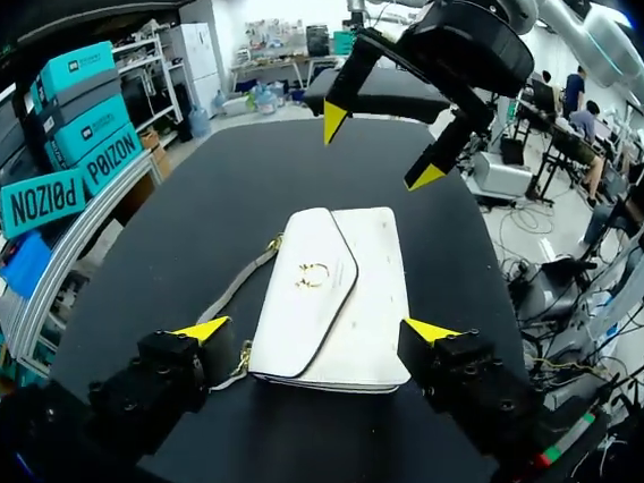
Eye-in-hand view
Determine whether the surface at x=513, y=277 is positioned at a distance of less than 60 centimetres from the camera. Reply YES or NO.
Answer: NO
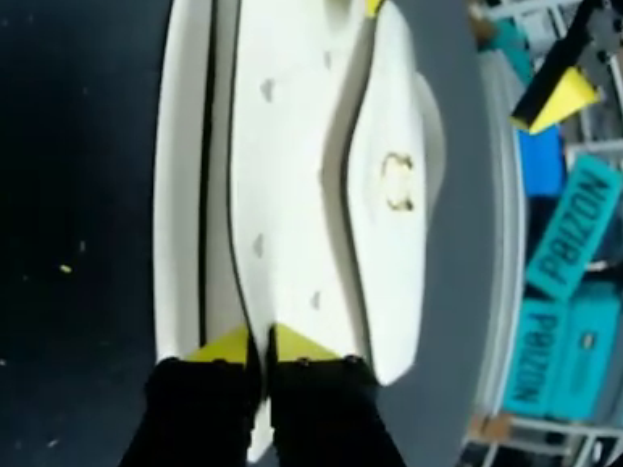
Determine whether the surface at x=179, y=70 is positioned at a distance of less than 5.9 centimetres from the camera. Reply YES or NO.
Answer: NO
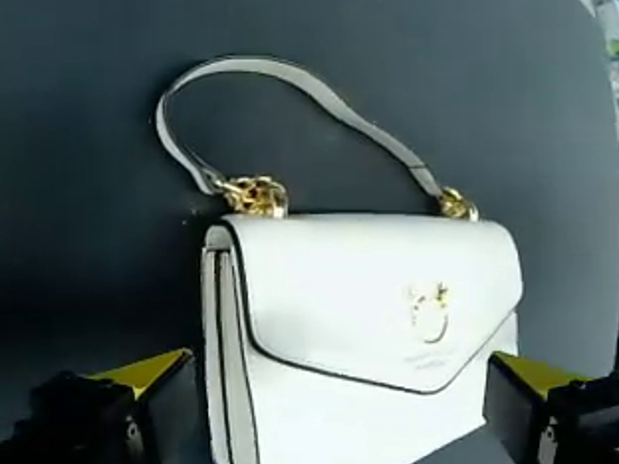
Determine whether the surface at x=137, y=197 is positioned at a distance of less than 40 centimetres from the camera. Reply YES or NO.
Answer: YES
